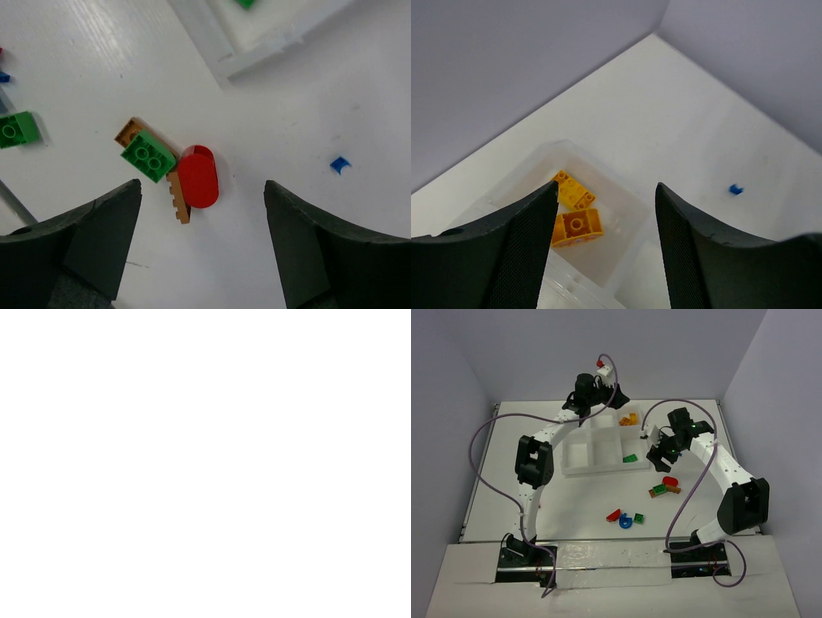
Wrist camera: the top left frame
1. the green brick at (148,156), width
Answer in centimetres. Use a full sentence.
The green brick at (148,156) measures 4.9 cm across.
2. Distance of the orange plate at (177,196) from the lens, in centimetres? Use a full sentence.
The image puts the orange plate at (177,196) at a depth of 27.0 cm.
